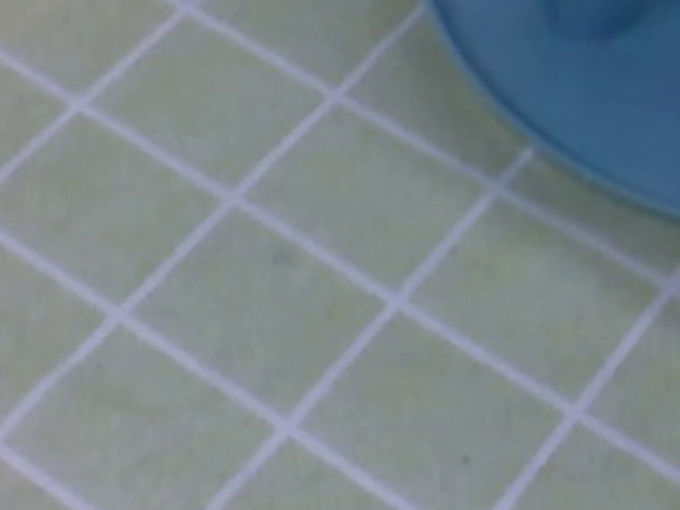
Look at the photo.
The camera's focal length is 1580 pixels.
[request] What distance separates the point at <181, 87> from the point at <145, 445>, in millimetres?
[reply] About 98 mm.
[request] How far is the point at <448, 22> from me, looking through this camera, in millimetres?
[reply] About 399 mm.
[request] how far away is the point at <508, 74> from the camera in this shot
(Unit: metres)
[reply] About 0.391 m.
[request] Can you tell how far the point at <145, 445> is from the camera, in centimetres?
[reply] About 34.1 cm.
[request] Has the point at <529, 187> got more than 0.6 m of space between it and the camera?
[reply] Nope.
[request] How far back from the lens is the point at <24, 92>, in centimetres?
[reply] About 39.5 cm.
